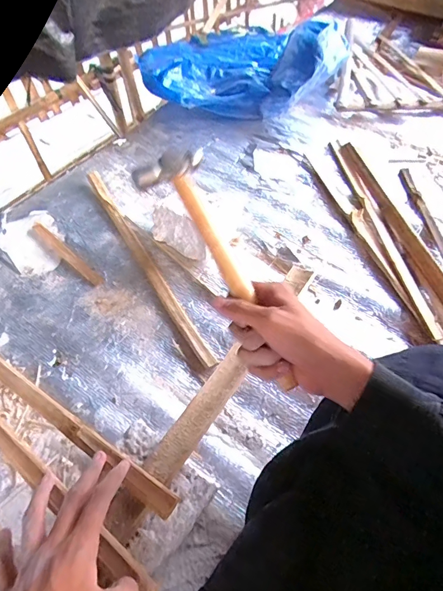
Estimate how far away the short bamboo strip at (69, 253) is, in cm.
73.1
